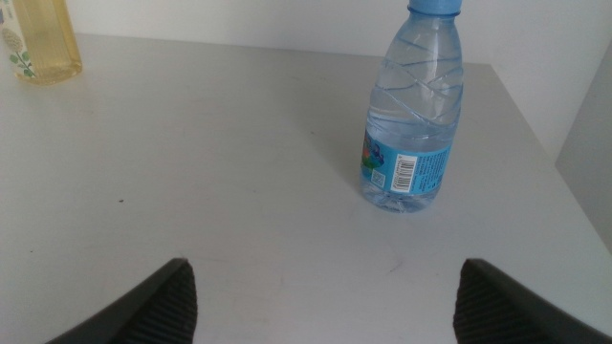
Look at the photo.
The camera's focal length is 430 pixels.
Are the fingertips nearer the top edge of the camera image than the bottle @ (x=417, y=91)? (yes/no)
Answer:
No
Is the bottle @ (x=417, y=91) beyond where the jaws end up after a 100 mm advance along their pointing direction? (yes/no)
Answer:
Yes
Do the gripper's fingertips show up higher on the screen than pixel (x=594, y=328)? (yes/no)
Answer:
Yes
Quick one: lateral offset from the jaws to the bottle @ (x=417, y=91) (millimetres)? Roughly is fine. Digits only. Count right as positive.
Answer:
65
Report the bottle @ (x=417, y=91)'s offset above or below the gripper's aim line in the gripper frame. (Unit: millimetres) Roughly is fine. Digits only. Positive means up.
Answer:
26
